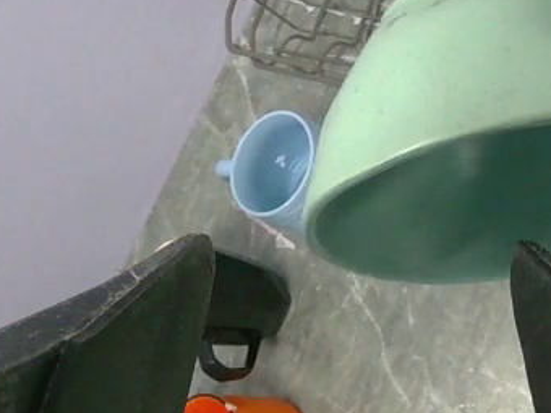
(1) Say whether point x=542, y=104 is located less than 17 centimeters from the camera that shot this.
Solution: Yep
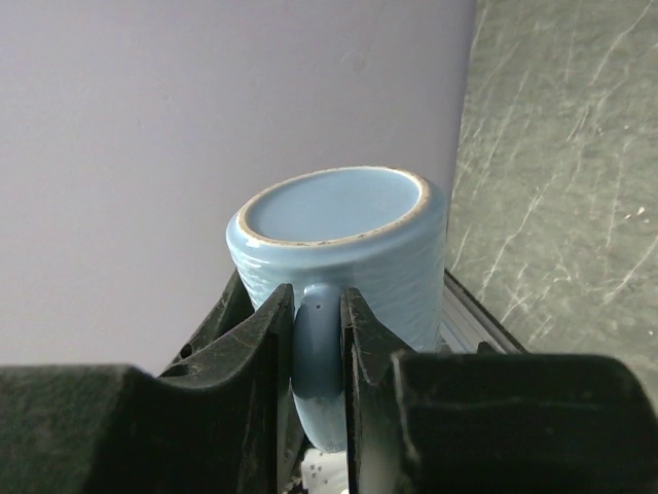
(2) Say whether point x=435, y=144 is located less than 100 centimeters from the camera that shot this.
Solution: Yep
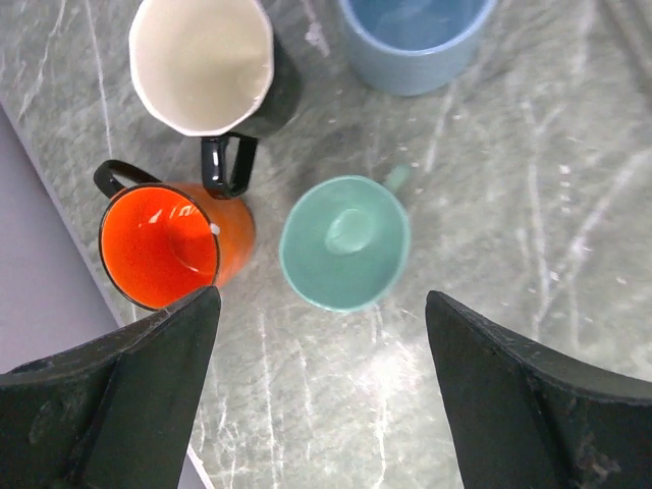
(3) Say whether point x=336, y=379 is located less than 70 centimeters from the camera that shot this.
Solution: Yep
